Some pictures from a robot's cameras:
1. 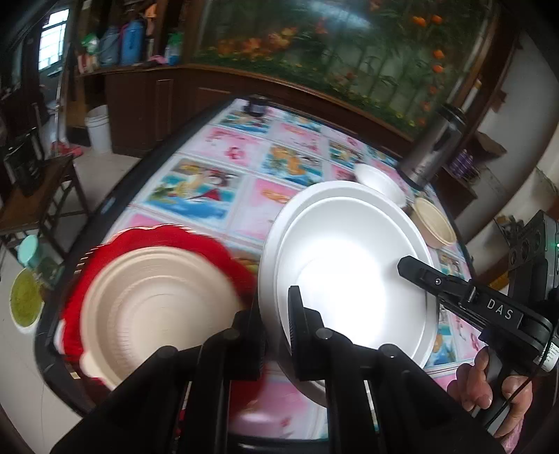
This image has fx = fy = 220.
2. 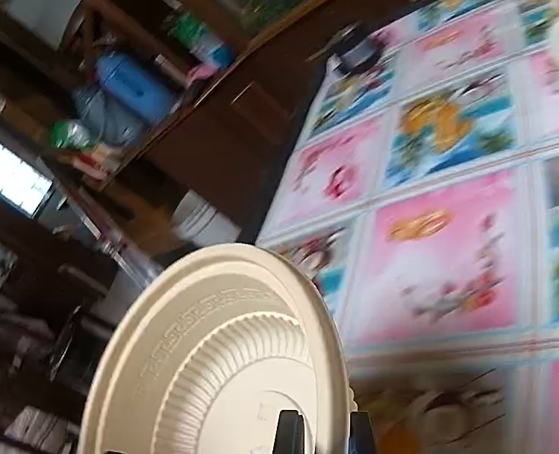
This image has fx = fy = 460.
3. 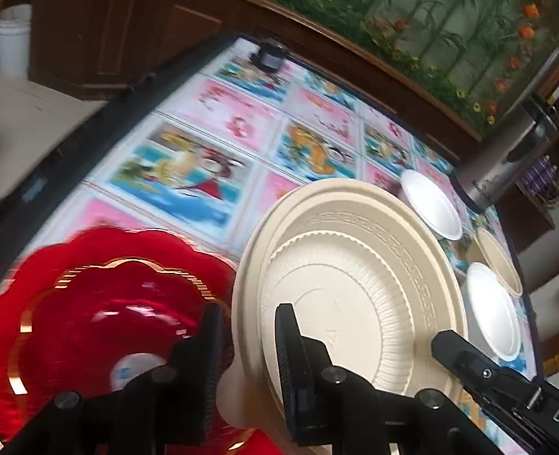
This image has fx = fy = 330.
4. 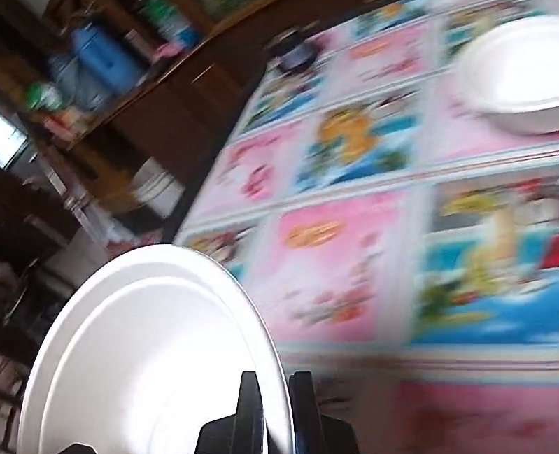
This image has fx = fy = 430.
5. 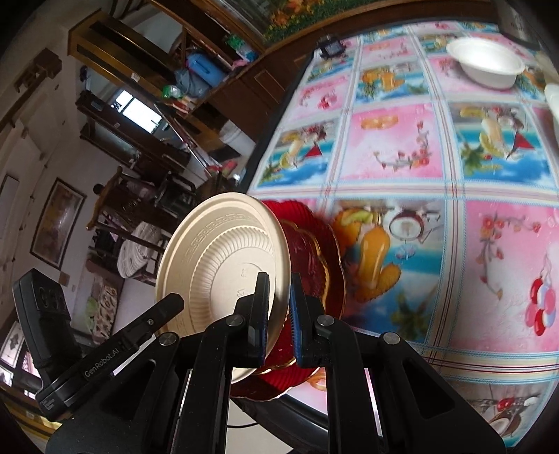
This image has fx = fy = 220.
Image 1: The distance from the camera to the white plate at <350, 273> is 16 centimetres.
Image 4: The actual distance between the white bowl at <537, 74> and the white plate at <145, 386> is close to 35 centimetres.
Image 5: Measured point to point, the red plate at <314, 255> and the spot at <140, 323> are 15 centimetres apart.
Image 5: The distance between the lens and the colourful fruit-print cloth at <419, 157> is 18 centimetres.
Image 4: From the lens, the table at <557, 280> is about 20 centimetres away.
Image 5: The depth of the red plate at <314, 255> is 18 centimetres.
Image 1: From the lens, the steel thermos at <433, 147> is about 46 centimetres away.
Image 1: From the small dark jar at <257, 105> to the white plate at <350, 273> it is 53 centimetres.
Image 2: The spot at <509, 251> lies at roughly 26 centimetres from the camera.
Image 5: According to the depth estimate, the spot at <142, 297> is 244 centimetres from the camera.
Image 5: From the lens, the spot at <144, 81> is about 136 centimetres away.
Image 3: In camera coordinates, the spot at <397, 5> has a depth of 107 centimetres.
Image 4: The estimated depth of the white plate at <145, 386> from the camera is 18 centimetres.
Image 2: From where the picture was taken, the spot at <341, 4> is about 127 centimetres away.
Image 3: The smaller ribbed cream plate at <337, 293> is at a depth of 18 centimetres.
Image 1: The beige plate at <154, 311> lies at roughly 16 centimetres from the camera.
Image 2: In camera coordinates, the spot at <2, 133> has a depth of 201 centimetres.
